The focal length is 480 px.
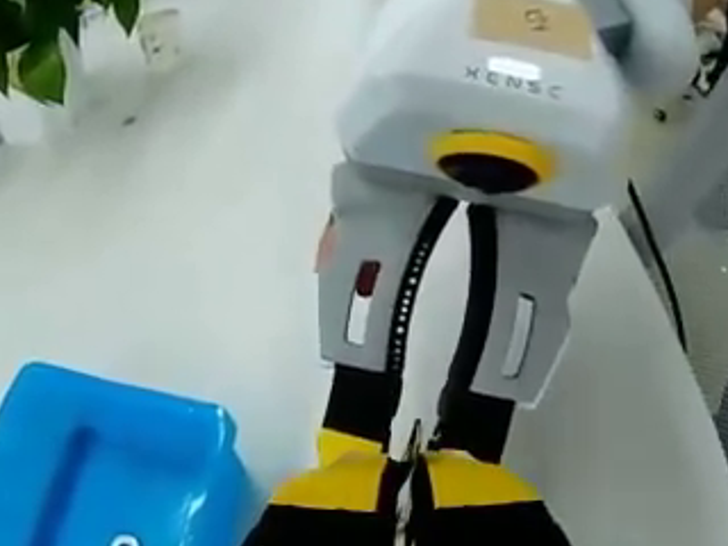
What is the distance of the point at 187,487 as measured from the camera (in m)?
0.203

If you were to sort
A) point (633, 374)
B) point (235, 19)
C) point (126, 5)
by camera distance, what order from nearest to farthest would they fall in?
point (633, 374), point (126, 5), point (235, 19)

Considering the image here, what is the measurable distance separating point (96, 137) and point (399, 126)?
1.642 ft

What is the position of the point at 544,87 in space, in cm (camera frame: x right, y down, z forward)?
(3.4, -3.4, 8.0)

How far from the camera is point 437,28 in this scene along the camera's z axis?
0.277 feet

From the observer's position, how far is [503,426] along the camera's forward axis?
14.1cm

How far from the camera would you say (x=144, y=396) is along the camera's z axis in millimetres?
185

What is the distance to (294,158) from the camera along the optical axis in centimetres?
40.7

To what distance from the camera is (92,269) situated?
0.315 meters

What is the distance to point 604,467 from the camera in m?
0.200

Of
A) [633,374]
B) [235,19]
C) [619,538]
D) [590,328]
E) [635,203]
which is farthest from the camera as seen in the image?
[235,19]

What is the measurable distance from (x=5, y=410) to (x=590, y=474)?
280 millimetres

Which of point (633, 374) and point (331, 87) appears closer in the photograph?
point (633, 374)

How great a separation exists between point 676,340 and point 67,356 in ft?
1.247

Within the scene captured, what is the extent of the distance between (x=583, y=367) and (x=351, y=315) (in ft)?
0.532

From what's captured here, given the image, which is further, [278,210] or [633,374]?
[278,210]

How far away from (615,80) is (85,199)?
0.429 m

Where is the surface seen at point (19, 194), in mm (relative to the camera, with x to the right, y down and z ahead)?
(-357, -72, 395)

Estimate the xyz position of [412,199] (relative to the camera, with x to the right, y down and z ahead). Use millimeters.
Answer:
(15, -23, 145)

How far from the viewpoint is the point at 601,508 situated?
0.607 ft

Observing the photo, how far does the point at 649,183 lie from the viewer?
314mm

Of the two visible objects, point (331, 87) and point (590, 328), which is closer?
point (590, 328)

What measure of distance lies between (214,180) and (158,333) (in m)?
0.162
